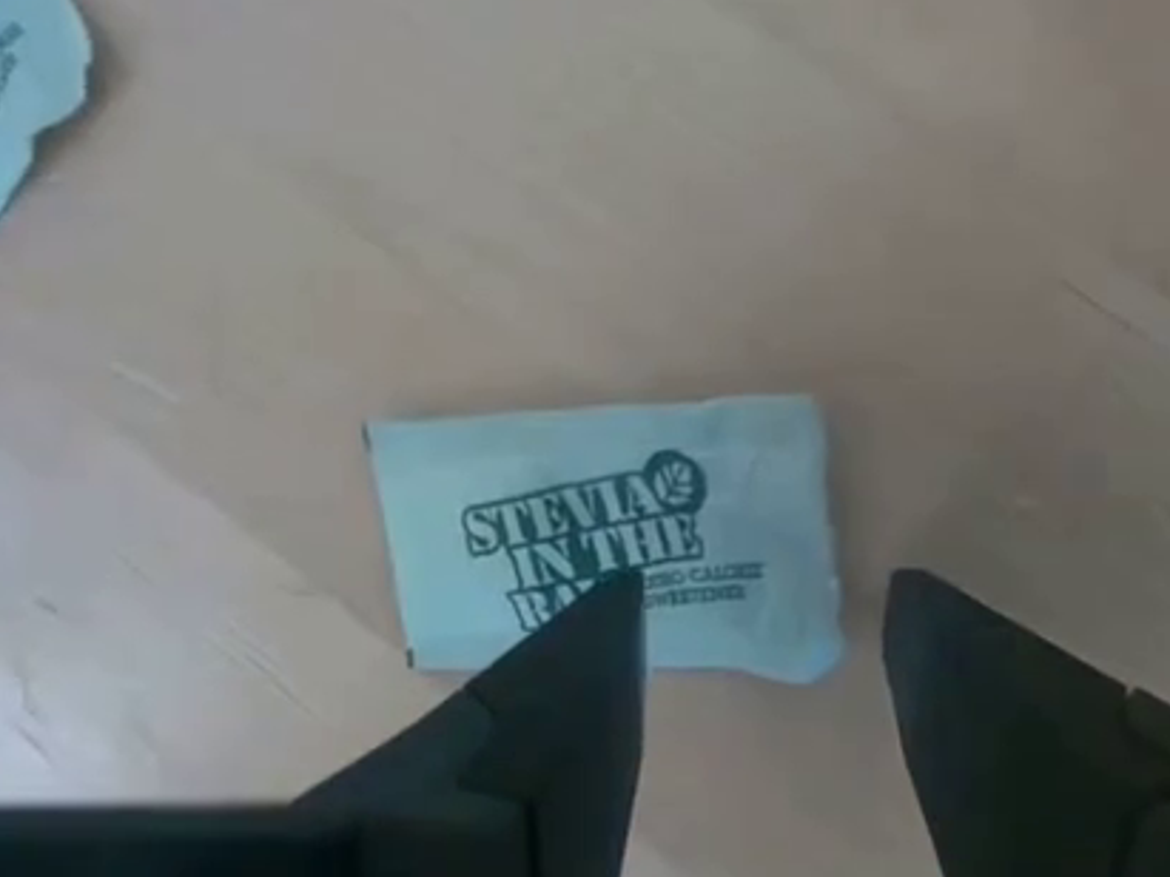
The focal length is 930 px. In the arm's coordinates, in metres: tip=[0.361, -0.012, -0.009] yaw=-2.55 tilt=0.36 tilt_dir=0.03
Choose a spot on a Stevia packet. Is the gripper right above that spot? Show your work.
Stevia packet: at (607, 536)
Where the gripper would land: (787, 621)
Error right in the picture ≈ -0.023 m
Error up in the picture ≈ 0.009 m
Picture right, in the arm's axes = (cos(yaw), sin(yaw)) = (cos(-2.55), sin(-2.55)) = (-0.830, -0.558)
Picture up, in the arm's axes = (-sin(yaw), cos(yaw)) = (0.558, -0.830)
Move = error right × picture right + error up × picture up = -0.023 × (-0.830, -0.558) + 0.009 × (0.558, -0.830) = (0.024, 0.005) m
Goal = tip + move = (0.361, -0.012) + (0.024, 0.005) = (0.385, -0.007) m
Distance to move = √(0.024² + 0.005²) = 0.025 m
Lined up (within 0.02 m)? 0.025 ≥ 0.02, so no
